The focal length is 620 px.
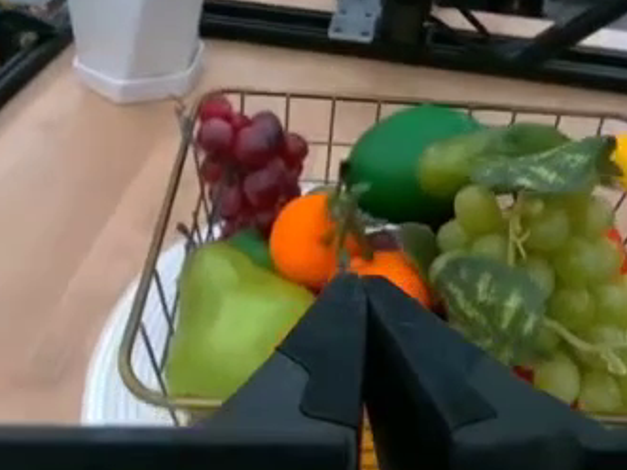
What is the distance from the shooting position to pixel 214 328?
243 mm

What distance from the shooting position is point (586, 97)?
65.4 cm

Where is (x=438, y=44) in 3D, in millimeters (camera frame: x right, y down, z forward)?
(141, -215, 686)

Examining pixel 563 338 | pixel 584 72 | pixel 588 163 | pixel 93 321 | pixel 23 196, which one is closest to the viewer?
pixel 588 163

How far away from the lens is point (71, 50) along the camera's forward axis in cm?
65.4

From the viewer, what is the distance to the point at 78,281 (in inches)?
16.39

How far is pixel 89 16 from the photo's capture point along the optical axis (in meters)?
0.532

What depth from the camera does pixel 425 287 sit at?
0.807 ft

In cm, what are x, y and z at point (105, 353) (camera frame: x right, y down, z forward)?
(-12.6, 7.1, 37.2)

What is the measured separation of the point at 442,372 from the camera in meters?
0.071

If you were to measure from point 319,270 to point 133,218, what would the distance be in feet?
0.796

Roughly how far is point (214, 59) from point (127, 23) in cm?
14.3

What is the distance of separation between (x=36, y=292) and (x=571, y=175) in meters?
0.340

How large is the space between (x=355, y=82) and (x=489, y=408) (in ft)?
1.994

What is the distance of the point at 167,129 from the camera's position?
21.99 inches

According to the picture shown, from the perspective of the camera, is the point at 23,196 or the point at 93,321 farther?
the point at 23,196

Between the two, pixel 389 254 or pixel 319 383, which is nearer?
pixel 319 383

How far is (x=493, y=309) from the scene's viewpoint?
0.727 ft

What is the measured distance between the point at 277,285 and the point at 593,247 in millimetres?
125

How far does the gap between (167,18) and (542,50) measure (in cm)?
39.6

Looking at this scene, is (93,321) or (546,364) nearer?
(546,364)

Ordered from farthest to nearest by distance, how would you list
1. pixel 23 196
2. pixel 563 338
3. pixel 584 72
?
pixel 584 72 → pixel 23 196 → pixel 563 338

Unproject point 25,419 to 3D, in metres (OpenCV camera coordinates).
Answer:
(-0.159, 0.102, 0.338)
